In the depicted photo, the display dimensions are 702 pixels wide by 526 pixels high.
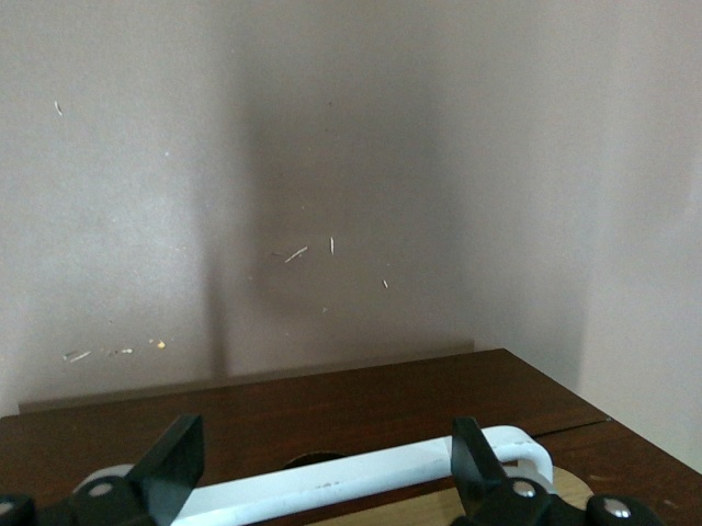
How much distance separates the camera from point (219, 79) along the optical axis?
242 millimetres

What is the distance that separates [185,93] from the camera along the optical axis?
0.238 meters

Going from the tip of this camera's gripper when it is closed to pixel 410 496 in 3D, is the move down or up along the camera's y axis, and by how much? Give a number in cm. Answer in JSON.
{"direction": "down", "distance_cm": 3.6}

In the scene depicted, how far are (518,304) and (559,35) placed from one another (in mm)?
193

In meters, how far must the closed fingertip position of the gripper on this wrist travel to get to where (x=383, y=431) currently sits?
0.066

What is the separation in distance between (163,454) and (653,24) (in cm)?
40.6

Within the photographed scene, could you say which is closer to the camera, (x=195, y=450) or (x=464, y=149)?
(x=195, y=450)

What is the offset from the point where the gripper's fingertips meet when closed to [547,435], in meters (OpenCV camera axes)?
(0.109, 0.023, 0.051)

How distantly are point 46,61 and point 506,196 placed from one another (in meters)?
0.288

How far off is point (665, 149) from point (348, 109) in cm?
26.2

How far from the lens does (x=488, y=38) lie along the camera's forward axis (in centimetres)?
27.9

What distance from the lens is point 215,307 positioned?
26.7 centimetres

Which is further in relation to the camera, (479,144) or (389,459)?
(479,144)

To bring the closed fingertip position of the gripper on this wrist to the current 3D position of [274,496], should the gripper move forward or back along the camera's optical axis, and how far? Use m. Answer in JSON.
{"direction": "back", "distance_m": 0.026}

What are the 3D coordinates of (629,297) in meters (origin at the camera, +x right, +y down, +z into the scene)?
(0.233, 0.025, 0.358)

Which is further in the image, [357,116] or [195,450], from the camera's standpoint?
[357,116]

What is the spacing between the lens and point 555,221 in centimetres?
32.2

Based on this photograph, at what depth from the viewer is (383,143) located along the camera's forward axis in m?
0.275

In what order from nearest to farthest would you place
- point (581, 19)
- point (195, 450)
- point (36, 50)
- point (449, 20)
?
point (195, 450)
point (36, 50)
point (449, 20)
point (581, 19)

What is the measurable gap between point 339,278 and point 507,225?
131 millimetres

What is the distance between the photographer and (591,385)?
366 millimetres

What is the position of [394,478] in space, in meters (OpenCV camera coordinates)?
(0.014, 0.074, 0.149)

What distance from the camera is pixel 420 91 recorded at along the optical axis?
10.81 inches

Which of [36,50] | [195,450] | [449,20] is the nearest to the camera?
[195,450]

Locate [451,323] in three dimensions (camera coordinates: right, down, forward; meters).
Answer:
(0.072, 0.042, 0.316)

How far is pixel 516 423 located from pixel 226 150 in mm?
223

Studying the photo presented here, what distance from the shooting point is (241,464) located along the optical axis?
7.75 inches
